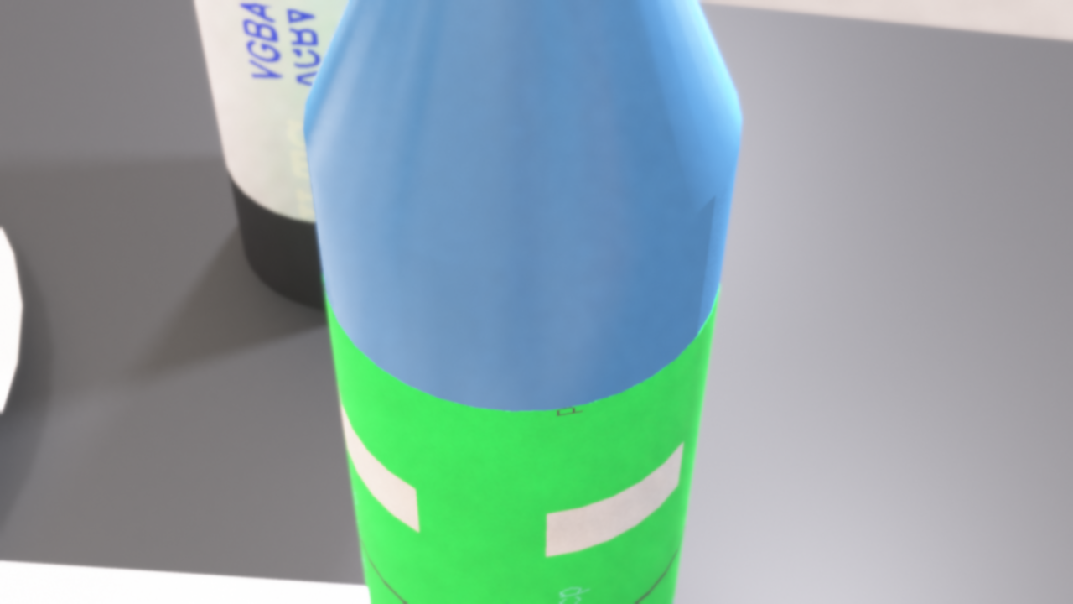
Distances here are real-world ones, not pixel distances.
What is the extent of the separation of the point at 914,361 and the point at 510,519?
220 millimetres

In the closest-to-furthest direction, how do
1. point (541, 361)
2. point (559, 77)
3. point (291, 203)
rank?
point (559, 77) → point (541, 361) → point (291, 203)

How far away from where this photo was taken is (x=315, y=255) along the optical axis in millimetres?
463

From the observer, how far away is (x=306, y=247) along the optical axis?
46.2 centimetres

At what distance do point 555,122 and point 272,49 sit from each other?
0.644 ft

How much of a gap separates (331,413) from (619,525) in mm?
173

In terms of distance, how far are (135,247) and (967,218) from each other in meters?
0.279

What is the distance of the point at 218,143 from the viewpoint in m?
0.535

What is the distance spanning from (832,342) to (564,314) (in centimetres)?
24.5

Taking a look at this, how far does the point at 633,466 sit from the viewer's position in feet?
0.942

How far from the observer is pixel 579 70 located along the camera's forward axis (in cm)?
22.5

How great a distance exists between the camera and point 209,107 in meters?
0.547

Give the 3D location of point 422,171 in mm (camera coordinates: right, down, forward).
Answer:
(-18, -20, 234)

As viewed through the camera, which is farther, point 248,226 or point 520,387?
point 248,226

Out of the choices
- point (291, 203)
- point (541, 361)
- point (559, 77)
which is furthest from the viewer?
point (291, 203)

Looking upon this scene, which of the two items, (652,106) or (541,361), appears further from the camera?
(541,361)

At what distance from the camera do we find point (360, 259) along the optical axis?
0.826ft

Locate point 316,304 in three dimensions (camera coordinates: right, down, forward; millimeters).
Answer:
(-70, 1, 481)

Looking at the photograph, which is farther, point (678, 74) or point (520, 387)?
point (520, 387)

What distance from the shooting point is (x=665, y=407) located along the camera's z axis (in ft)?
0.922

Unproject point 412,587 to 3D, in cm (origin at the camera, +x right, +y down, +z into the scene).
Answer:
(-2.7, 6.1, 32.2)

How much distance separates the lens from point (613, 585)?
317 millimetres

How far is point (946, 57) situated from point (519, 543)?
1.137ft
